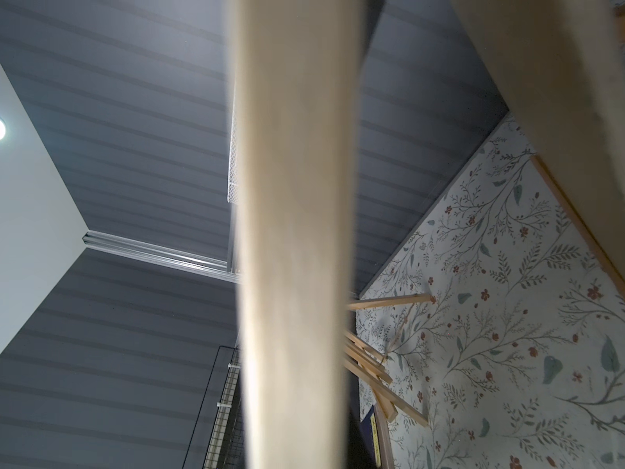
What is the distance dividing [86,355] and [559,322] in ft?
3.157

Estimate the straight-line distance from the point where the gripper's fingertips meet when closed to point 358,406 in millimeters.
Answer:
786

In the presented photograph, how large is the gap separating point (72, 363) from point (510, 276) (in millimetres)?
965

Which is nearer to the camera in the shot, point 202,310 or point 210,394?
point 210,394

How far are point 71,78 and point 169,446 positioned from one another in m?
0.767

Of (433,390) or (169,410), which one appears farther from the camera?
(169,410)

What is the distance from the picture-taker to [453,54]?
1.383 feet

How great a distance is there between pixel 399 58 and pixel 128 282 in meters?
0.901

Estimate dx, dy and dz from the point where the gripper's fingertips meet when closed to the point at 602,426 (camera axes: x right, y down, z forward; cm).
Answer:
(28.1, 12.4, 16.4)

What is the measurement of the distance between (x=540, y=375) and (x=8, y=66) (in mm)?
984

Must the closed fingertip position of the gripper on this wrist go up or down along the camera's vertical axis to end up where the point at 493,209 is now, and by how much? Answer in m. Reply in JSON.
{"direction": "up", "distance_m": 0.089}

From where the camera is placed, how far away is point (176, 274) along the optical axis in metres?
0.861

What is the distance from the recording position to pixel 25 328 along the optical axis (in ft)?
2.183

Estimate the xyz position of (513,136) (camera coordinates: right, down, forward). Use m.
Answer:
(0.341, -0.155, 0.446)

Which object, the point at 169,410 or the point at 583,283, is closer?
the point at 583,283

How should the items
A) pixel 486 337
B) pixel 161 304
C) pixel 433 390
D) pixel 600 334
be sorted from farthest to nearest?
pixel 161 304 > pixel 433 390 > pixel 486 337 > pixel 600 334

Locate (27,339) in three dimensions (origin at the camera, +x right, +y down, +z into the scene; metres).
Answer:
(-0.717, 0.245, 0.655)

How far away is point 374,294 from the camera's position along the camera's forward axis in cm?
83.1

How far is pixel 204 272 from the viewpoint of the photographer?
87.3 centimetres

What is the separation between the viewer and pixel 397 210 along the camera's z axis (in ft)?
2.184

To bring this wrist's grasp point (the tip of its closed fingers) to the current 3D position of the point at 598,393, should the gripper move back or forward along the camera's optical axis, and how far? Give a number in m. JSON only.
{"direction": "forward", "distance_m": 0.172}

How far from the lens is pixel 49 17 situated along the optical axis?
0.423 meters

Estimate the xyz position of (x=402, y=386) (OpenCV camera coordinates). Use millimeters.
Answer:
(197, 311, 585)

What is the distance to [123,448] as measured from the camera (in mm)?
597

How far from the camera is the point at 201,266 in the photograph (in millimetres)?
874

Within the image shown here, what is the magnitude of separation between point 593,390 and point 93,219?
1098mm

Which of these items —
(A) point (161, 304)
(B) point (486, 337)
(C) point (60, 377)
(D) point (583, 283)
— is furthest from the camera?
(A) point (161, 304)
